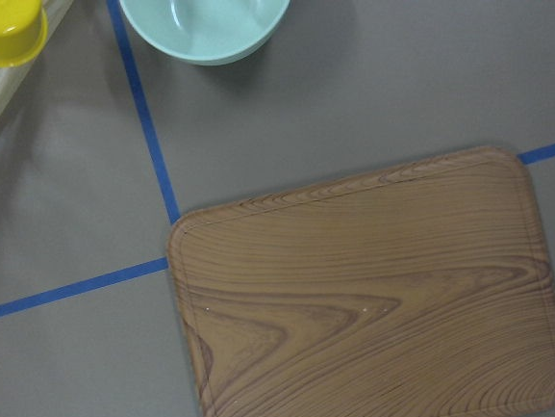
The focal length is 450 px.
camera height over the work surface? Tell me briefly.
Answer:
The camera is at 38.0 centimetres.
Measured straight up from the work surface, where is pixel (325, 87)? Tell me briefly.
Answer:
Its height is 0.0 centimetres.
